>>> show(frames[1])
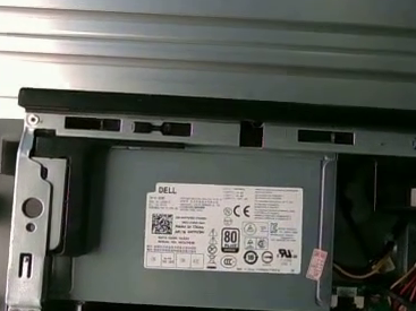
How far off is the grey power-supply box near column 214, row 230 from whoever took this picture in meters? 0.222 metres
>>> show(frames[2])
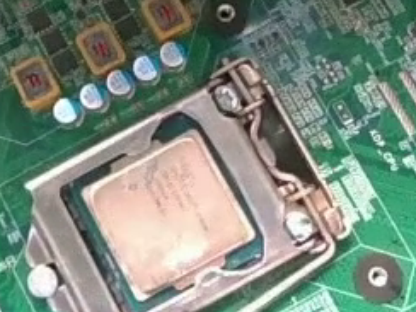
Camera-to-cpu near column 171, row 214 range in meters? 0.161 metres
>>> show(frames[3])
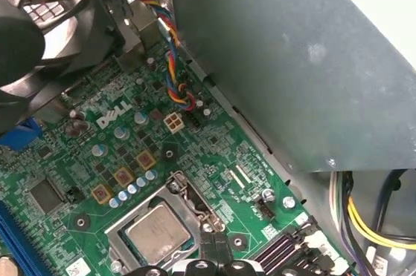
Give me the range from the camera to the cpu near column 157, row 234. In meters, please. 0.190 metres
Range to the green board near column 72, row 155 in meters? 0.202 metres
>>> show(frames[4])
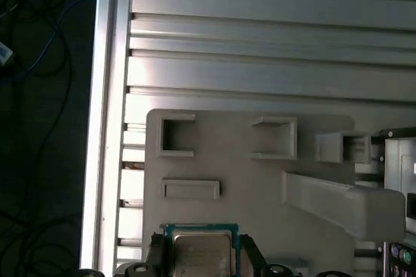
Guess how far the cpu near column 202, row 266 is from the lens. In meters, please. 0.149 metres
